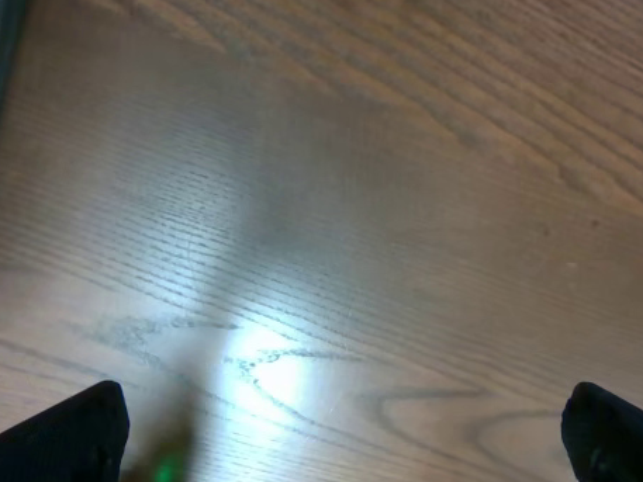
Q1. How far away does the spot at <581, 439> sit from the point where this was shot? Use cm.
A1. Estimated at 8.4 cm.

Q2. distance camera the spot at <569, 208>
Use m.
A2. Somewhere near 0.332 m.

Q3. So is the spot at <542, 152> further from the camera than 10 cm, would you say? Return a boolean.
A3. true

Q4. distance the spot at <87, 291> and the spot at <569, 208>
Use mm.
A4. About 357 mm apart.

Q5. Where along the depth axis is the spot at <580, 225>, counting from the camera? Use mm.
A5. I'd estimate 337 mm.

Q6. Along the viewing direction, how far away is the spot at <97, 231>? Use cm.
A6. About 31.8 cm from the camera.

